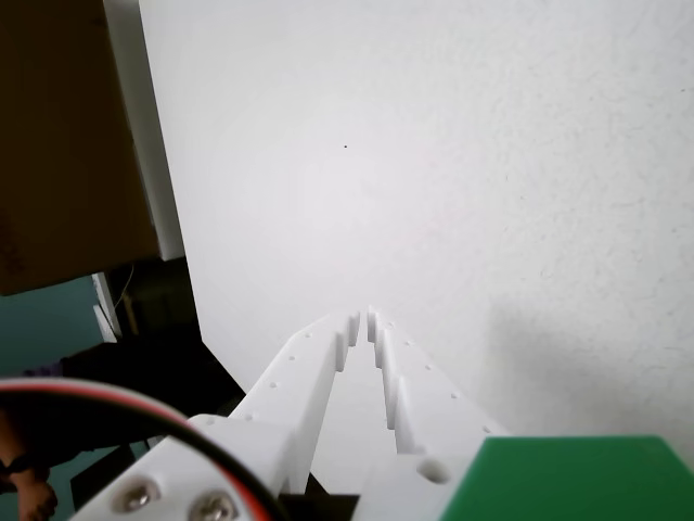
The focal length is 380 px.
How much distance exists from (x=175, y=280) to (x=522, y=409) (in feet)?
9.148

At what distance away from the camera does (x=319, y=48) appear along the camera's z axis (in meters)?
0.174

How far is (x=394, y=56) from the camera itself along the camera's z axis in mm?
144

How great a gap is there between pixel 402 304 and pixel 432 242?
0.129 ft

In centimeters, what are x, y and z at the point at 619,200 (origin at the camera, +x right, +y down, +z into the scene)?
(7.5, -1.8, 10.3)

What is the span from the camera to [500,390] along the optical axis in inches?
6.10

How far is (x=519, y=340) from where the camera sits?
0.464 ft

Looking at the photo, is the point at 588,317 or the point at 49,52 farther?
the point at 49,52

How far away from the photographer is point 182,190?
39.0cm

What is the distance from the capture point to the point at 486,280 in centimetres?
14.4

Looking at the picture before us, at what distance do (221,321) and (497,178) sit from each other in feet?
1.175

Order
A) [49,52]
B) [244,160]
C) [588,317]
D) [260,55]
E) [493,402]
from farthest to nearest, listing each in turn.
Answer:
[49,52] > [244,160] > [260,55] > [493,402] > [588,317]

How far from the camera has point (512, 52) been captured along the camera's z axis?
0.367 feet

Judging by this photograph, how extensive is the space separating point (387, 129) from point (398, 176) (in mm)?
20

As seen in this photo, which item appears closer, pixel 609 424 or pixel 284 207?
pixel 609 424

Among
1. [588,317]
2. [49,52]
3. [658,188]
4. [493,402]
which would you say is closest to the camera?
[658,188]

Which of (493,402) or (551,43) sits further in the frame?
(493,402)

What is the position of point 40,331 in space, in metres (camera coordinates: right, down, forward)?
(-2.421, 0.526, 2.981)

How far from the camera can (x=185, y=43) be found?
28.8cm

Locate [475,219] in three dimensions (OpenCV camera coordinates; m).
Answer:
(0.048, -0.017, 0.139)

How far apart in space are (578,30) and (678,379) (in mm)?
100

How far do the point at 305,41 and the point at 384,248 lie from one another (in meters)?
0.105

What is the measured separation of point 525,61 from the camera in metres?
0.110
